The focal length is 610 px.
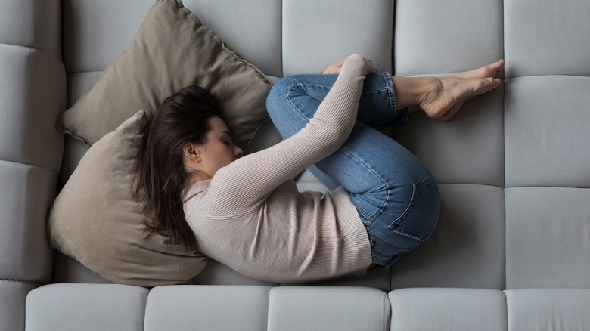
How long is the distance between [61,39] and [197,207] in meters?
0.90

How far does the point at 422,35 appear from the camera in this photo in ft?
6.57

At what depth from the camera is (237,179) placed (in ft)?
5.32

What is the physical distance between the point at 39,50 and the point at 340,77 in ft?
3.25

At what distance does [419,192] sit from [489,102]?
475mm

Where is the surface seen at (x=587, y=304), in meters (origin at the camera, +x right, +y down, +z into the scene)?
(0.77, 0.37, 1.62)

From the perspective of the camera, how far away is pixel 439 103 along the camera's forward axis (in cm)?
187

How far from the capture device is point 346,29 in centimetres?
203

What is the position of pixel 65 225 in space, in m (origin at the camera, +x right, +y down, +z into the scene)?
(-0.70, 0.18, 1.86)

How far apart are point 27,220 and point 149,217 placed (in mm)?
381

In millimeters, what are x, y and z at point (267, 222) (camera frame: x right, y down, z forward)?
(-77, 158, 1699)

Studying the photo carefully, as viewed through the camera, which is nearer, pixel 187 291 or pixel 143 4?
pixel 187 291

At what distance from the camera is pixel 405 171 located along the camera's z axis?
5.57 ft

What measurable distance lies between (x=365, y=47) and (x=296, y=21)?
0.25 meters

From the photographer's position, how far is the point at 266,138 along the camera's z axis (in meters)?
2.03

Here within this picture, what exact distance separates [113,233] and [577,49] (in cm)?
155

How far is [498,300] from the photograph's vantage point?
5.44 feet

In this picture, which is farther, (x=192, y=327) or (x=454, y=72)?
(x=454, y=72)

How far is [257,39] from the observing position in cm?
207

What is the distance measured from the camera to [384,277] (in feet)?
6.19
